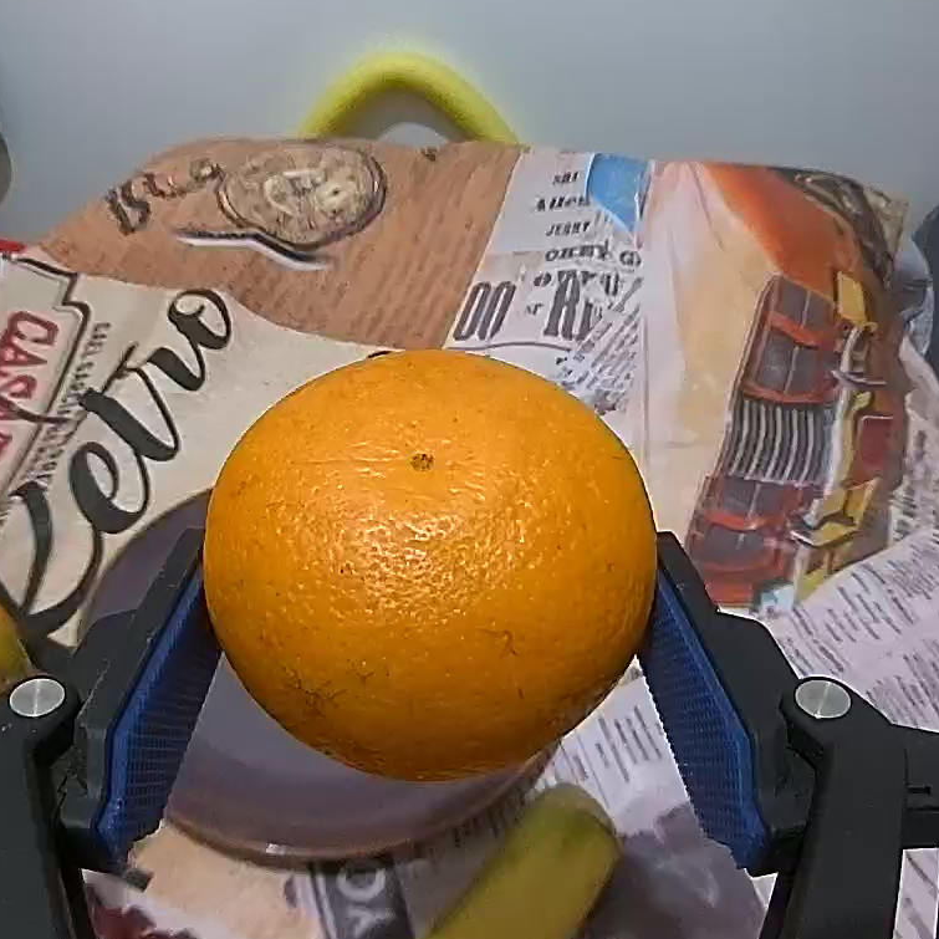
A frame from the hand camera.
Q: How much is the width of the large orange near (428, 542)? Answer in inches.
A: Something like 2.2 inches.
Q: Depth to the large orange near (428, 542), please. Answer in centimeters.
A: I'd say 8.2 centimeters.
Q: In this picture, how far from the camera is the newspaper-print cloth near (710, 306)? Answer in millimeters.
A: 426 millimeters or so.
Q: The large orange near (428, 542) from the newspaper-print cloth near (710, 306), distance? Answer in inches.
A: 15.2 inches
